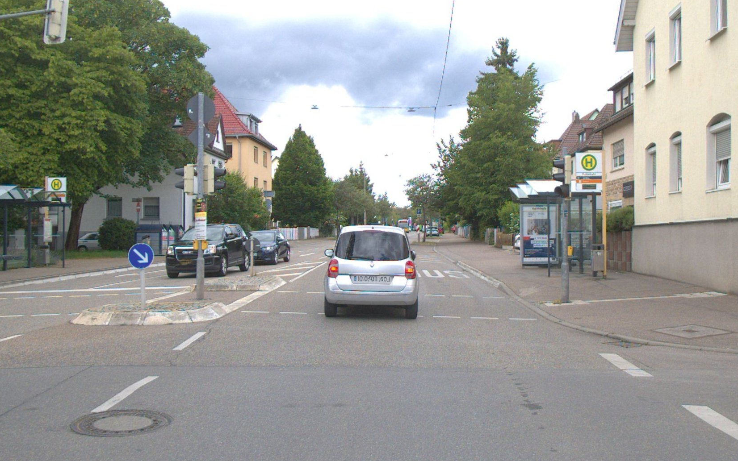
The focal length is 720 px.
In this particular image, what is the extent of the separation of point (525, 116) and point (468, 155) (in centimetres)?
656

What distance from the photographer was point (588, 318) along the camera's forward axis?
12.7 m

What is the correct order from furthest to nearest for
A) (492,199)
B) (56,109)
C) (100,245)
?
(492,199)
(100,245)
(56,109)

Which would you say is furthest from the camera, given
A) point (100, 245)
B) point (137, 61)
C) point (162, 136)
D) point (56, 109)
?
point (100, 245)

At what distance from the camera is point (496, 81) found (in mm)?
60906

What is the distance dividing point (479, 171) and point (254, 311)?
45.8m

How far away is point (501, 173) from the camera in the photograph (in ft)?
179

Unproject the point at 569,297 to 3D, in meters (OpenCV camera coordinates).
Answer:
(4.27, 1.37, 15.24)

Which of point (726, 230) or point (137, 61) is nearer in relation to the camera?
point (726, 230)

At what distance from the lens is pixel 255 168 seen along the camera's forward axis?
67900 mm

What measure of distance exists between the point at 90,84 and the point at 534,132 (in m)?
34.1

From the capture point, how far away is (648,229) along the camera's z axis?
2053cm

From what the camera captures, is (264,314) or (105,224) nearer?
(264,314)

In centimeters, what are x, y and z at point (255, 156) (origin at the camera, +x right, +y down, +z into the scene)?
(-1079, -668, 6903)

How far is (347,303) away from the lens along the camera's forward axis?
11894 millimetres

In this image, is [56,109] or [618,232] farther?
[56,109]

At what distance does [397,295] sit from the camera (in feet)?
38.8

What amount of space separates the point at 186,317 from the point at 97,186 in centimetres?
3136

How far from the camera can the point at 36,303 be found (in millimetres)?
16349

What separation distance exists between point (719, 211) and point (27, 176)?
2662 centimetres

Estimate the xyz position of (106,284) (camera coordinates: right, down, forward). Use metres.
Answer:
(-7.93, 1.55, 22.06)

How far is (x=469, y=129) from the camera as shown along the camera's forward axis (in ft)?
191

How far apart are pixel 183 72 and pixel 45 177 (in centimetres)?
1095
